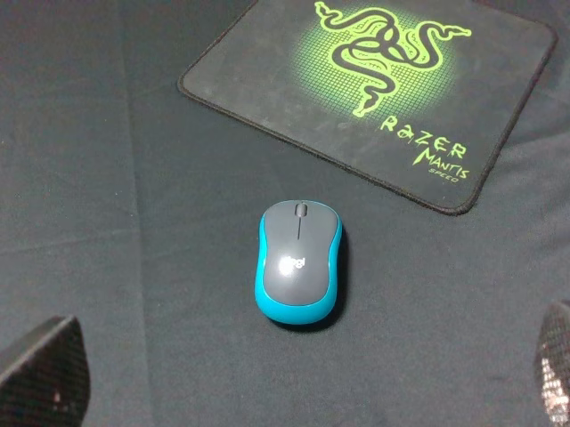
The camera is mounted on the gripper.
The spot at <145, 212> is 0 mm above the table.
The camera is 335 mm above the table.
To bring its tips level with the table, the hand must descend 216 mm.
